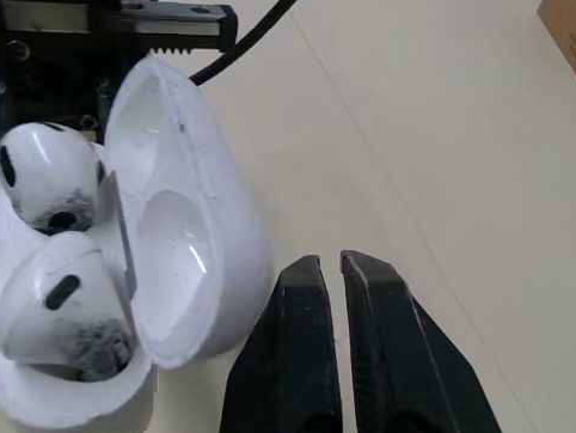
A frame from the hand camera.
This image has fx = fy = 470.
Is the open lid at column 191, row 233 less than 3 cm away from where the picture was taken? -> Nope
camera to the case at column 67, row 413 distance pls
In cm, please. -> 6.0 cm
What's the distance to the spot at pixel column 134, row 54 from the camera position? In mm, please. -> 136 mm
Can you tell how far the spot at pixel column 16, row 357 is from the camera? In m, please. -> 0.061 m
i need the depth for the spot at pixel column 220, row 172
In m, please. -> 0.062 m
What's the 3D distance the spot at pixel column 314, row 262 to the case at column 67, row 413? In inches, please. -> 2.0 in
